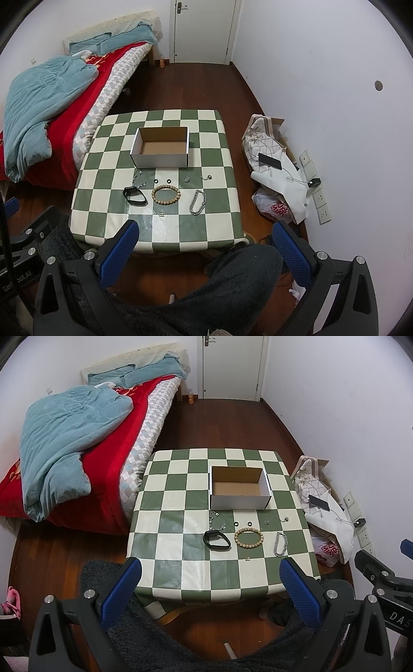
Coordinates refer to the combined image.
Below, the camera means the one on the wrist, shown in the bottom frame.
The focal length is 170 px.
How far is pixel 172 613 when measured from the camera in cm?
44.2

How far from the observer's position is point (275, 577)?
1.315ft

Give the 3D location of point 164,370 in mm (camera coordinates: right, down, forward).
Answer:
(-504, -1614, 1495)

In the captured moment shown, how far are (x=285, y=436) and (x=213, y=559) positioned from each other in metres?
1.71

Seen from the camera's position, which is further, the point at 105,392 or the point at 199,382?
the point at 199,382

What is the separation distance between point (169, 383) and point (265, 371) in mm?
1464

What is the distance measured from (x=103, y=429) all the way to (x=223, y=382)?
2034mm

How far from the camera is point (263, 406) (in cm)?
209.5

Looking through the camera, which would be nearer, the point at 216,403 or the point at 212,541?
the point at 212,541

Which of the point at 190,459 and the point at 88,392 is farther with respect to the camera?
the point at 88,392

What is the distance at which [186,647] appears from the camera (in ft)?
1.99

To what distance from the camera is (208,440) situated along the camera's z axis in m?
1.50

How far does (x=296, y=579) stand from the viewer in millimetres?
82

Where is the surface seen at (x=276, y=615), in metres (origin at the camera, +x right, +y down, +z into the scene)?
(0.277, 0.440, 0.511)

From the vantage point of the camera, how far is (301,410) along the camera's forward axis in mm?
1212

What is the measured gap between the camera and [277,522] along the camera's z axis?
19.74 inches

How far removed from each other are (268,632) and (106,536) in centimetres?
113.2
